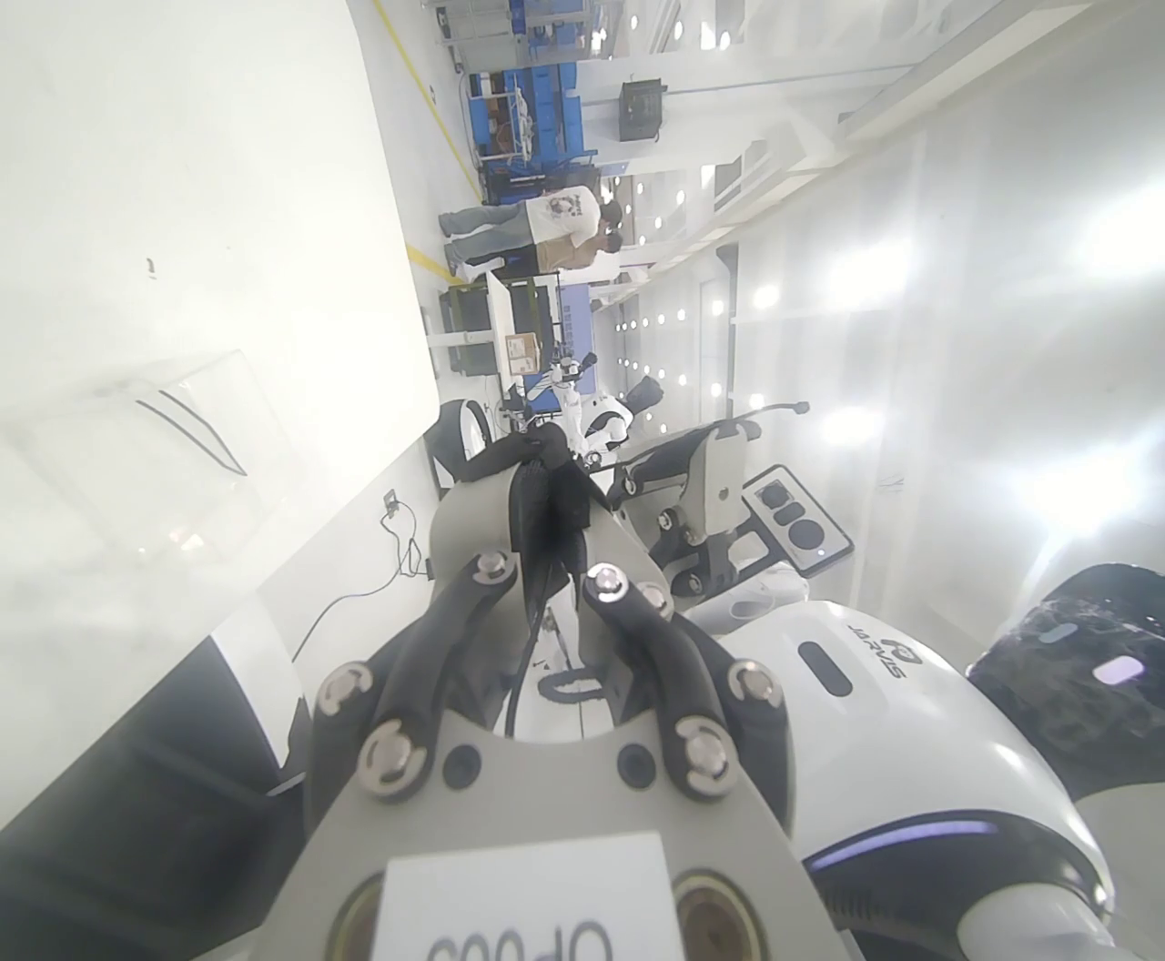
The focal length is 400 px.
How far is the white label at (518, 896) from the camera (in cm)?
4.7
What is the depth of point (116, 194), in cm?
22.3
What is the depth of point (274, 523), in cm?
31.3
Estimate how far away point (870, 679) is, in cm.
39.3
